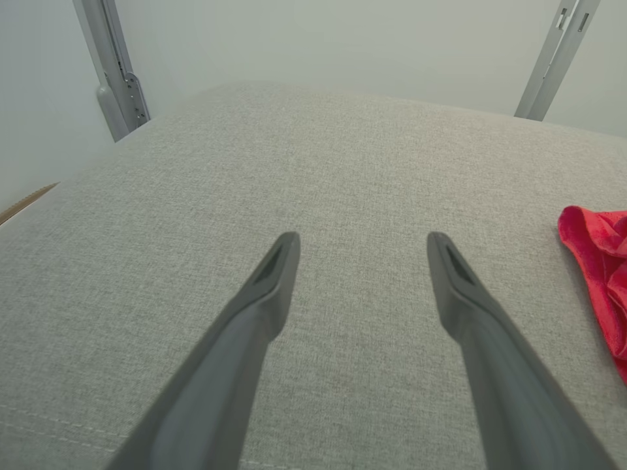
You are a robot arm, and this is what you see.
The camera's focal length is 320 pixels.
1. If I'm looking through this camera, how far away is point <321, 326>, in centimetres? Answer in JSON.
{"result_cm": 18.8}
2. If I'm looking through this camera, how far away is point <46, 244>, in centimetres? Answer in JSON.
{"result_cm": 23.3}
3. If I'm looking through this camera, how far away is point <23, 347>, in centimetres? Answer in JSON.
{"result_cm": 18.5}
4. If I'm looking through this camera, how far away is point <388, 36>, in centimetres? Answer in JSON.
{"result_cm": 66.4}
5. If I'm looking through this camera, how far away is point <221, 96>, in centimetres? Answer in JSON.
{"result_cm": 44.0}
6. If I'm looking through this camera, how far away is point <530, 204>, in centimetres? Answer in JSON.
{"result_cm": 25.5}
